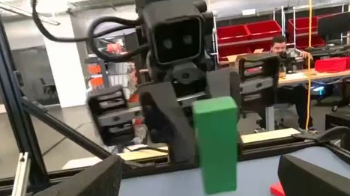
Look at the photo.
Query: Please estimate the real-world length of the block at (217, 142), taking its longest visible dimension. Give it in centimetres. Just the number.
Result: 6.8
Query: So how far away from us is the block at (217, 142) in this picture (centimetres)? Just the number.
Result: 15.5
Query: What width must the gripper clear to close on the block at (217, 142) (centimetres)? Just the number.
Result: 2.7
